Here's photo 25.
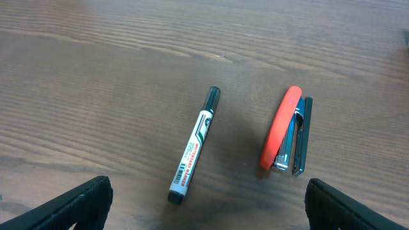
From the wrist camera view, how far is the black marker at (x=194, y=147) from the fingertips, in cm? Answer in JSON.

{"value_cm": 11.4}

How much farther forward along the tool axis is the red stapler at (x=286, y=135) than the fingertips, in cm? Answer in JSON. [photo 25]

{"value_cm": 11.3}

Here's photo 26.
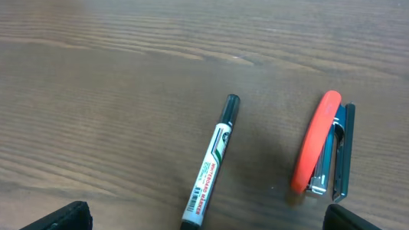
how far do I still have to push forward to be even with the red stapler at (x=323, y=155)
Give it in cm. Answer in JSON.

{"value_cm": 10.5}

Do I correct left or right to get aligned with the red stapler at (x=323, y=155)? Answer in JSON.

{"value": "right"}

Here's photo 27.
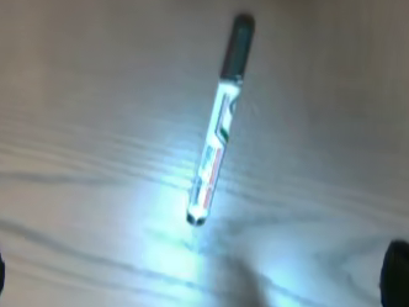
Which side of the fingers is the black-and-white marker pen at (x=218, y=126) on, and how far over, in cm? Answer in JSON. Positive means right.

{"right_cm": 2.1}

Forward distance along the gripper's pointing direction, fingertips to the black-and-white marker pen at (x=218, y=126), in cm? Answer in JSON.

{"value_cm": 15.6}

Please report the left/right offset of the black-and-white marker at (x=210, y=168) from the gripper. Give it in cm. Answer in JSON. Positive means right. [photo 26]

{"right_cm": 0.6}

